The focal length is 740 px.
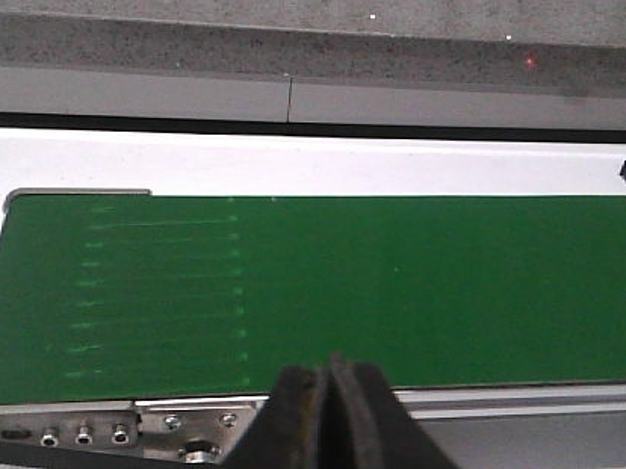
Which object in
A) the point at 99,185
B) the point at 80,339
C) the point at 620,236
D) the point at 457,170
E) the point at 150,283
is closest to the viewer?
the point at 80,339

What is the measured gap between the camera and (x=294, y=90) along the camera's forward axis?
0.607 m

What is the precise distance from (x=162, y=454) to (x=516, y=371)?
6.65 inches

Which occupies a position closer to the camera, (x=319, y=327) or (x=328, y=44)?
(x=319, y=327)

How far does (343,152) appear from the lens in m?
0.617

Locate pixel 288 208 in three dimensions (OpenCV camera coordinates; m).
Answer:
(-0.015, -0.016, 0.436)

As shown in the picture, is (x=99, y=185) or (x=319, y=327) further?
(x=99, y=185)

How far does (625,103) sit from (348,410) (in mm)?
633

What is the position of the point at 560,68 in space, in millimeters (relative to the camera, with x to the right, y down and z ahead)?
(201, -135, 606)

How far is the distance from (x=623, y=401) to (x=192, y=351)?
210 mm

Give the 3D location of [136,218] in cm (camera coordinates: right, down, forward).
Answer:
(-9.8, -0.9, 41.5)

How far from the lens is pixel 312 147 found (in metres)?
0.617

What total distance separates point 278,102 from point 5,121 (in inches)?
8.62

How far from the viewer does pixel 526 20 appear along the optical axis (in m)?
0.621

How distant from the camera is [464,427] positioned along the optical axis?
40.6 centimetres

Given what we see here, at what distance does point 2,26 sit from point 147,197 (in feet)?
0.715

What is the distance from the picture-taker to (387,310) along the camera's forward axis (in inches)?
14.79

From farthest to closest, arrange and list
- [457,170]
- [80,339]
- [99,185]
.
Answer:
[457,170] > [99,185] > [80,339]

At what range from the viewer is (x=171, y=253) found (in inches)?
15.59

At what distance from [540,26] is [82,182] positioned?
15.18 inches

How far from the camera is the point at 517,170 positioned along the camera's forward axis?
0.618 meters

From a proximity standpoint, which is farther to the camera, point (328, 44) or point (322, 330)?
point (328, 44)

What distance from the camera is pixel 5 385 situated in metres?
0.320
